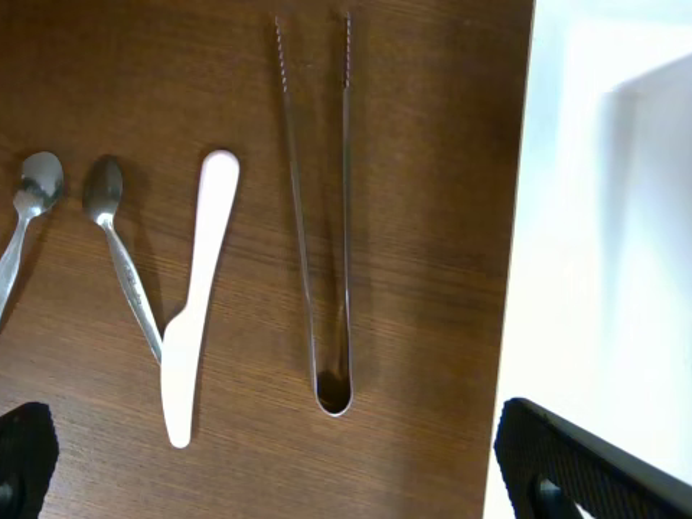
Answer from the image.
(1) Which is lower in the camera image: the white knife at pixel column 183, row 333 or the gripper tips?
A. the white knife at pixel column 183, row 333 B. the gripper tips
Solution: B
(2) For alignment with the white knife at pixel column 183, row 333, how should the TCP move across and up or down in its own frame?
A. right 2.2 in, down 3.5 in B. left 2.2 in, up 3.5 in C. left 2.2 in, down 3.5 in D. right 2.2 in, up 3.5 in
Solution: C
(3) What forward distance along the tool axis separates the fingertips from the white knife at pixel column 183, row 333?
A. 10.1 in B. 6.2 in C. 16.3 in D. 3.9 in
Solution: B
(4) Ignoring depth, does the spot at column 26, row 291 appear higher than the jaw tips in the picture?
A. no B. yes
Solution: B
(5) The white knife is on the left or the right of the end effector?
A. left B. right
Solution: A
